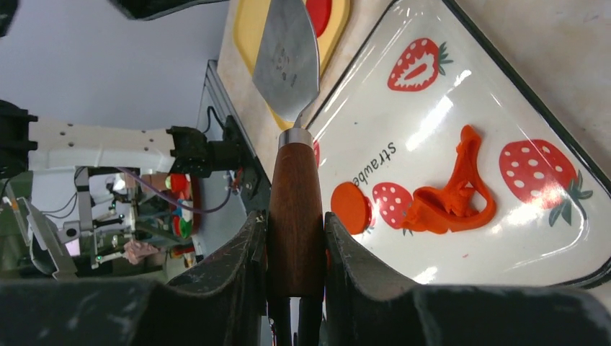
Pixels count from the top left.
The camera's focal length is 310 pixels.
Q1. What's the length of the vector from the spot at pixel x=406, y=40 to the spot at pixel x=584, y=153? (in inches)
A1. Roughly 6.9in.

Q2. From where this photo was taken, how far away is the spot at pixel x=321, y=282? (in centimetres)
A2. Roughly 11.4cm.

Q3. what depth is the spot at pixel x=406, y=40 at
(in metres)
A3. Roughly 0.294m.

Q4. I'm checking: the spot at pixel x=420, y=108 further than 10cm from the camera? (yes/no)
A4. Yes.

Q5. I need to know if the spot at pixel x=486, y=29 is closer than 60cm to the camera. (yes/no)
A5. Yes.

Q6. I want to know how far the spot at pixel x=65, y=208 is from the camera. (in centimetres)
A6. Roughly 85.8cm.

